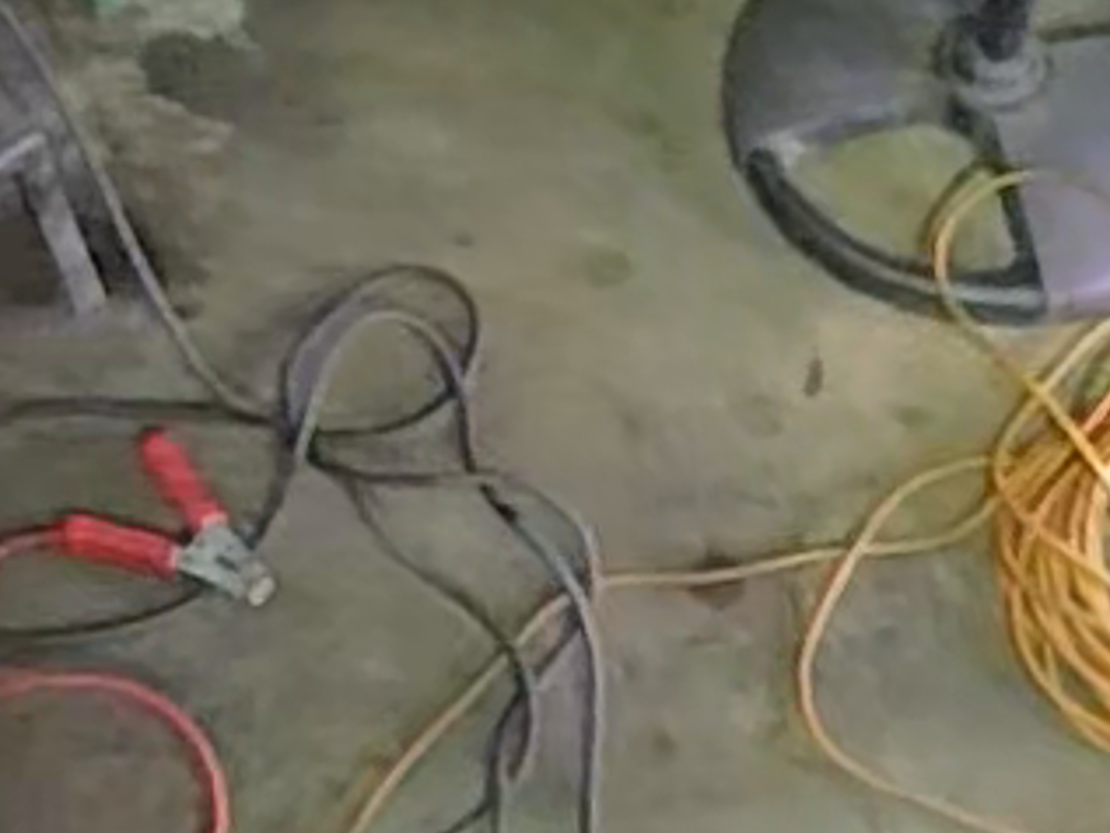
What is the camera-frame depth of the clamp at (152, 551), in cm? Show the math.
Opposite edges: (138, 443), (275, 585)
True span across the line of sight: about 14.9 cm
Span in pixels = sqrt((275 - 138)^2 + (585 - 443)^2) = 197 px
Focal length: about 2080 px
Distance = focal length * true span / span in pixels = 2080 * 14.9 / 197 = 157.3 cm
